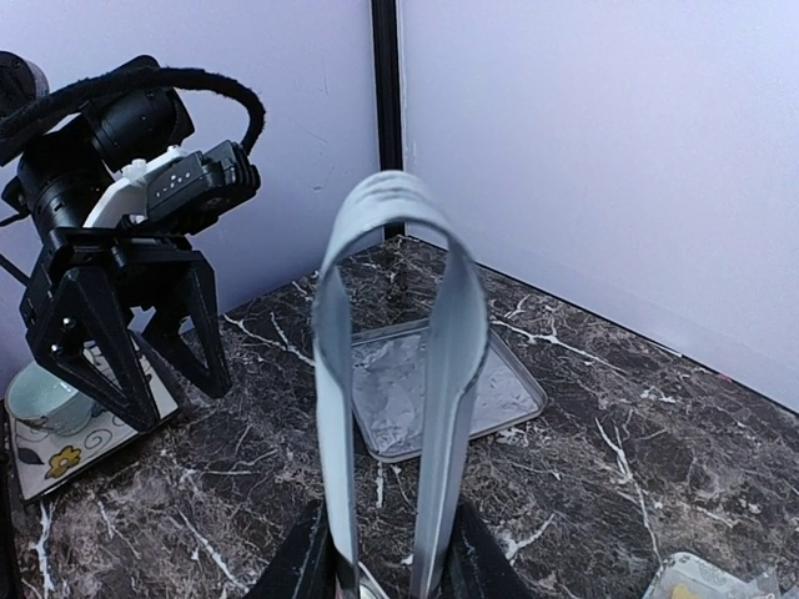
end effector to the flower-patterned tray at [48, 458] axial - 16 cm
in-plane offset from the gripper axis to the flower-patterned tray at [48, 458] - Left: 36 cm; down: 21 cm
